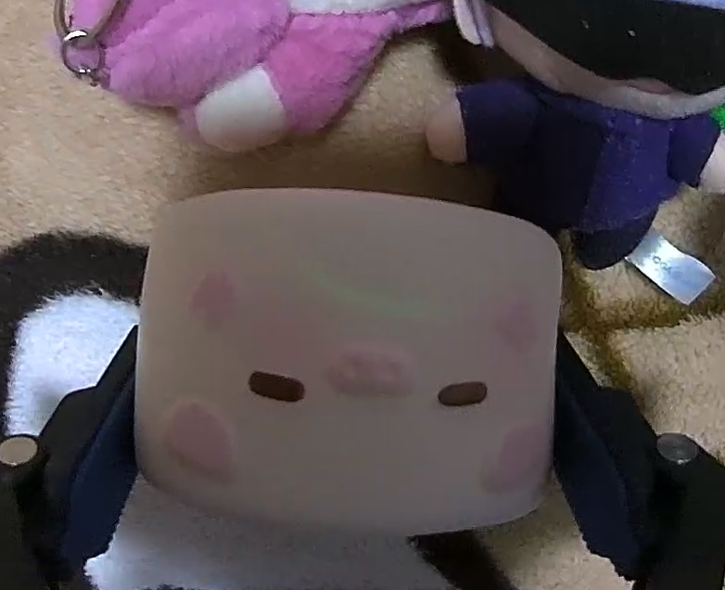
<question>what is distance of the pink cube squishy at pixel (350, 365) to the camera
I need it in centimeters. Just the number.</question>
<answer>7.6</answer>
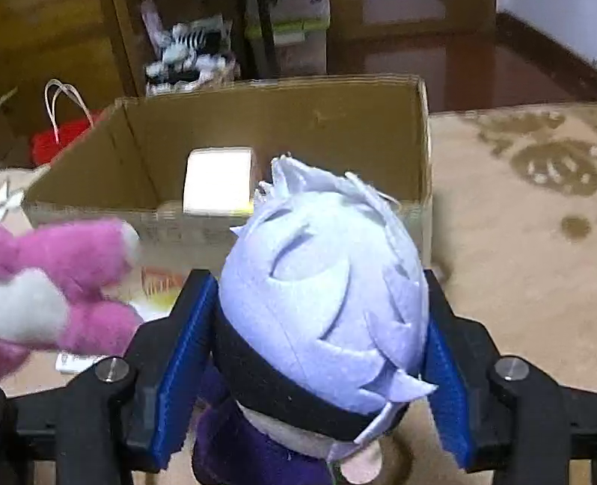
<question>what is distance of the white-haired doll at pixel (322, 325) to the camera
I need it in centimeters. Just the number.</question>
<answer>8.6</answer>
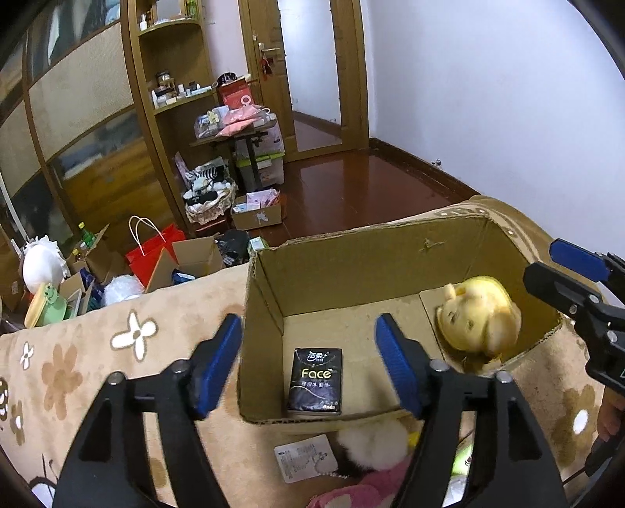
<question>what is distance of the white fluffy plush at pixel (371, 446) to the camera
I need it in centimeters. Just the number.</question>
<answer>13.3</answer>
